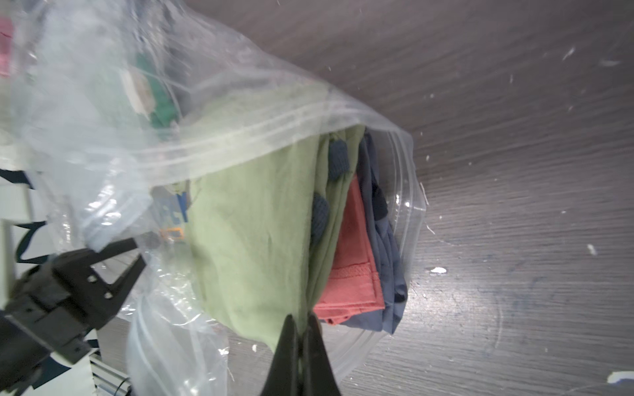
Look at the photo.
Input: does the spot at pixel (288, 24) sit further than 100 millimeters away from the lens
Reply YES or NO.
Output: YES
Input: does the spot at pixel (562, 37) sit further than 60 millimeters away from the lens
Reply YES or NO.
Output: YES
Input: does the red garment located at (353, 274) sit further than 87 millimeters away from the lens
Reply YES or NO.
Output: YES
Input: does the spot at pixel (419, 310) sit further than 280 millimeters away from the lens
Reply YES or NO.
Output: NO
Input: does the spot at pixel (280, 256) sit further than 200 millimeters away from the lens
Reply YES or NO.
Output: NO
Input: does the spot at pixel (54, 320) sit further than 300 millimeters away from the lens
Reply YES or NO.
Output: NO
